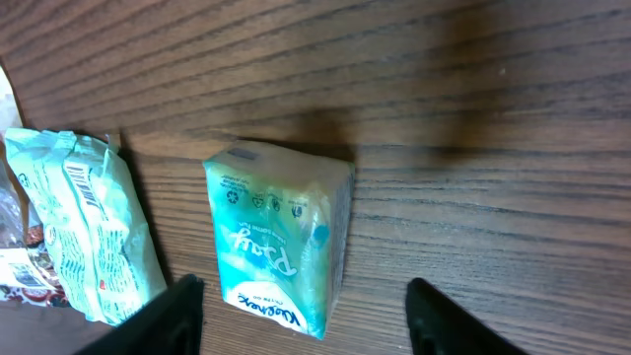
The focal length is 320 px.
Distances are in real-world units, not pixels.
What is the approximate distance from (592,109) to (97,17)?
18.1cm

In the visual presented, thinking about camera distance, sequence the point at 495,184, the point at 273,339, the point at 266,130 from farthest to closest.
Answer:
the point at 273,339 > the point at 266,130 > the point at 495,184

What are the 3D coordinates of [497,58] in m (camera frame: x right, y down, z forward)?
(0.054, -0.034, 0.092)

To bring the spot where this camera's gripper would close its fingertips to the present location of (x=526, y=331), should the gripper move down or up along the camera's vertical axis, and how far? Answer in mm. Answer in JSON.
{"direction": "down", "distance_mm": 29}

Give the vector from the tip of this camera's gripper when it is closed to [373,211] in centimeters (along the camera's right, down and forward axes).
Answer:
(2.5, -2.1, 3.4)

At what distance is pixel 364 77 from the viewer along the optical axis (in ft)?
0.350

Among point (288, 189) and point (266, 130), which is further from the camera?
point (266, 130)

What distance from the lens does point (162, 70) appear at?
0.133 m

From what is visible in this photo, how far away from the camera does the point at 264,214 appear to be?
0.357 feet

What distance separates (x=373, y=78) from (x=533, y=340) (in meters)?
0.126

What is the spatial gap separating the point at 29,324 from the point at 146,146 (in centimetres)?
32.7

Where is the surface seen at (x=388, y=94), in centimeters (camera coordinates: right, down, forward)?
(2.5, -2.7, 10.7)

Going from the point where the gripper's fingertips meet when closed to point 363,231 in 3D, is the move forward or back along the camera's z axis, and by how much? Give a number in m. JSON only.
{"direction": "forward", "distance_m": 0.040}

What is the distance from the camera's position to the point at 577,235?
107mm

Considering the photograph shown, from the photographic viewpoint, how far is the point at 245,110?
0.128m

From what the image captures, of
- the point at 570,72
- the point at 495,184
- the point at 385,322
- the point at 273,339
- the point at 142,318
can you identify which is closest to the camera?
the point at 142,318

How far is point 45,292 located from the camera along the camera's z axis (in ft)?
0.742

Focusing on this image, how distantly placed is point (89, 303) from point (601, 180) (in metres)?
0.252

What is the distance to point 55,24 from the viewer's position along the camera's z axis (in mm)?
141

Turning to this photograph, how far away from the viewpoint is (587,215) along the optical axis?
103 mm

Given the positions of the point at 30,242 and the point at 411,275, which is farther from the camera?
the point at 30,242

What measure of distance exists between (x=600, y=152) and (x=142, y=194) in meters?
0.196

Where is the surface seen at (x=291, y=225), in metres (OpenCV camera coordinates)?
(-0.007, 0.016, 0.106)

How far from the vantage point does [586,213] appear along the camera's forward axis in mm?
103

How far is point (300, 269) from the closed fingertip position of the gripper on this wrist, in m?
0.018

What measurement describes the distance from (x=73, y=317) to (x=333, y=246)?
0.972 ft

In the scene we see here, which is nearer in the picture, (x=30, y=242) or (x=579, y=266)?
(x=579, y=266)
